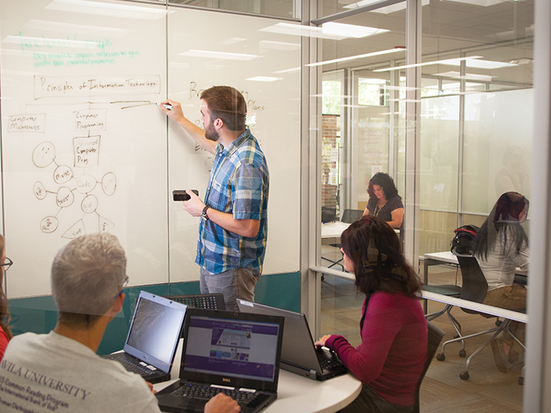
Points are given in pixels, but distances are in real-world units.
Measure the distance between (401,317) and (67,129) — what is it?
178 centimetres

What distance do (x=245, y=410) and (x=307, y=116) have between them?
2.21 meters

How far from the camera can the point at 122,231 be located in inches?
118

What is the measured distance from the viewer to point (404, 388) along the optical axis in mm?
2423

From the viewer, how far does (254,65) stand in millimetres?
3457

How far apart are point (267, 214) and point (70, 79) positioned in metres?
1.35

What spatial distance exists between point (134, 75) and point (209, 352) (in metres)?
1.61

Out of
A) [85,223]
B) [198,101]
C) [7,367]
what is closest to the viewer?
[7,367]

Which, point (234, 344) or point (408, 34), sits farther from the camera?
point (408, 34)

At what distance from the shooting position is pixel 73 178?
9.31ft

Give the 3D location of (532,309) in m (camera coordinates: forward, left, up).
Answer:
(2.55, -1.16, -0.46)

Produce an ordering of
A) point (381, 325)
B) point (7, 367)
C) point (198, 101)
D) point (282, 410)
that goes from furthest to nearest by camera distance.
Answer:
point (198, 101), point (381, 325), point (282, 410), point (7, 367)

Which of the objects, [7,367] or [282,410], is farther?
[282,410]

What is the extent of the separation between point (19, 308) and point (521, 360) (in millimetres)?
2325

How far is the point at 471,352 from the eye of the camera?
301 centimetres

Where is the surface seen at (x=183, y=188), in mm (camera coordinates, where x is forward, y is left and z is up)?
(3244, 513, 98)

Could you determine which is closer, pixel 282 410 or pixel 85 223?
pixel 282 410

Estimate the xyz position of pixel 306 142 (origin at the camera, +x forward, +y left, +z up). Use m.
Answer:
(3.69, -0.20, 0.41)

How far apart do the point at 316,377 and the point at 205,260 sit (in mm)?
1297

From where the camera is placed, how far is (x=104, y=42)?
2.93 metres

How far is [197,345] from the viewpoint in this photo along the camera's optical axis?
2106mm

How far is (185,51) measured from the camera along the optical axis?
3224 millimetres

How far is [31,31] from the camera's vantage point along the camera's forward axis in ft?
8.91
